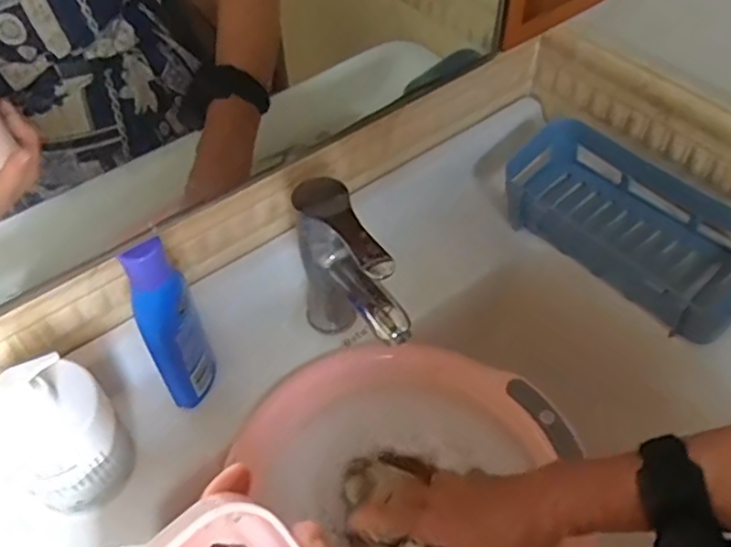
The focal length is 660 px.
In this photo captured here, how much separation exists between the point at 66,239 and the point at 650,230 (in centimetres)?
66.2

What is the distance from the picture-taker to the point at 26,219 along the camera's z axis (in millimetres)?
732

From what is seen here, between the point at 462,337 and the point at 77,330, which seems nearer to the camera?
the point at 77,330

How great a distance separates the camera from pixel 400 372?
613 mm

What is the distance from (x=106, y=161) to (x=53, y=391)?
379 mm

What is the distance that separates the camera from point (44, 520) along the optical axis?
0.538m

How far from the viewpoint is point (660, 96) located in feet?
2.277

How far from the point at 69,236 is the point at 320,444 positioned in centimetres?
40.3

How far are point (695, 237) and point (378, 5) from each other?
23.13 inches

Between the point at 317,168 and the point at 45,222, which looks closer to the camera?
the point at 317,168

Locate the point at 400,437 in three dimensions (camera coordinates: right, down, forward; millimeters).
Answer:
(32, 150, 603)

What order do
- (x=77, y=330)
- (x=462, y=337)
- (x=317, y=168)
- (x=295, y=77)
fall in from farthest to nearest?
(x=295, y=77), (x=462, y=337), (x=317, y=168), (x=77, y=330)

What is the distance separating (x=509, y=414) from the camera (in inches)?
23.32

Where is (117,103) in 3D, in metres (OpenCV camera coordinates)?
(-0.286, -0.196, 0.753)

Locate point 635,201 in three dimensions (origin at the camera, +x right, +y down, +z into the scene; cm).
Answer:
(29.8, -7.9, 73.5)

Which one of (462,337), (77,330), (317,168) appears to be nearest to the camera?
(77,330)

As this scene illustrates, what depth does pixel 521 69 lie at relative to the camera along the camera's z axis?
77.7cm

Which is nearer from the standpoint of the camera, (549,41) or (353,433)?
(353,433)

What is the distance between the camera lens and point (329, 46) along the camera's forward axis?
3.933 feet

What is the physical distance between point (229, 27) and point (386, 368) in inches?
15.97

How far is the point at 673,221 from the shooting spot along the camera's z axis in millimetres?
708

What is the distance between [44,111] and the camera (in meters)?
0.714

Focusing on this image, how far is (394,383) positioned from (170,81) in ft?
1.550
